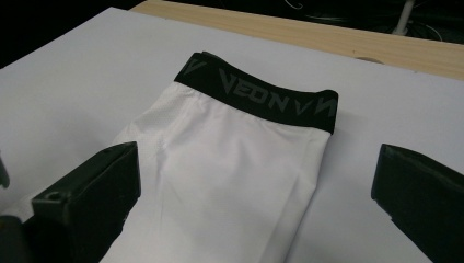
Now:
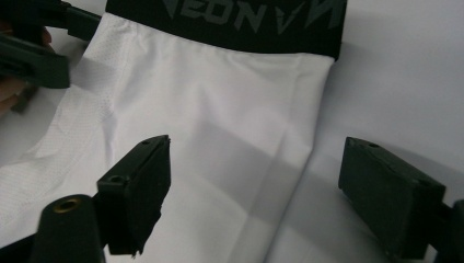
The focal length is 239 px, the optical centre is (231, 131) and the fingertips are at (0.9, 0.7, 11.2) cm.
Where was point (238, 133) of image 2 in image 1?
[265, 173]
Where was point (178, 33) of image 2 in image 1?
[230, 103]
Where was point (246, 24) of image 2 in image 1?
[276, 106]
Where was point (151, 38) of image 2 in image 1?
[209, 104]
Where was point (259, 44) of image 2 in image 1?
[284, 118]
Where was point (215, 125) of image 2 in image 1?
[248, 166]
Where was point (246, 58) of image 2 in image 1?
[275, 126]
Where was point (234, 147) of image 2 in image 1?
[261, 182]
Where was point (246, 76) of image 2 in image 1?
[273, 137]
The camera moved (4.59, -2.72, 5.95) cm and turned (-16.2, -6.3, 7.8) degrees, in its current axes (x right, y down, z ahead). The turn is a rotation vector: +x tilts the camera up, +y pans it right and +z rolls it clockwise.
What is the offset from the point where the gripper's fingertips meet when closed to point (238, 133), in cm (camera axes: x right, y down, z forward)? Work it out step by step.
Match in image 1: (265, 173)
Lens distortion: small
Without the rotation = (265, 173) rotated by (16.2, 6.3, -7.8) degrees = (293, 98)
Parallax in x = 293 - 238 = 55 px
Pixels from centre = 293 - 231 = 62 px
Depth = (focal length * move right - pixels from centre * move ahead) / parallax = (239 * 4.59 - 62 * 5.95) / 55 = (1097.01 - 368.9) / 55 = 728.11 / 55 = 13.2 cm
Right of the camera = (x - centre x) * depth / focal length = (238 - 231) * 13.2 / 239 = 0.4 cm
Down from the camera = (y - centre y) * depth / focal length = (133 - 131) * 13.2 / 239 = 0.1 cm
Offset = (right, down, depth) - fingertips = (0.4, 0.1, 13.2) - (0.9, 0.7, 11.2) = (-0.5, -0.6, 2.0) cm
Between the fingers? no
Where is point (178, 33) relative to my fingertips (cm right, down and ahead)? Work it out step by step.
Match in image 1: (230, 103)
Lens distortion: small
Without the rotation = (230, 103) rotated by (16.2, 6.3, -7.8) degrees = (248, 29)
Parallax in x = 248 - 178 = 70 px
Pixels from centre = 248 - 231 = 17 px
Depth = (focal length * move right - pixels from centre * move ahead) / parallax = (239 * 4.59 - 17 * 5.95) / 70 = (1097.01 - 101.15) / 70 = 995.86 / 70 = 14.2 cm
Right of the camera = (x - centre x) * depth / focal length = (178 - 231) * 14.2 / 239 = -3.1 cm
Down from the camera = (y - centre y) * depth / focal length = (33 - 131) * 14.2 / 239 = -5.8 cm
Offset = (right, down, depth) - fingertips = (-3.1, -5.8, 14.2) - (0.9, 0.7, 11.2) = (-4.0, -6.5, 3.0) cm
Between the fingers? no
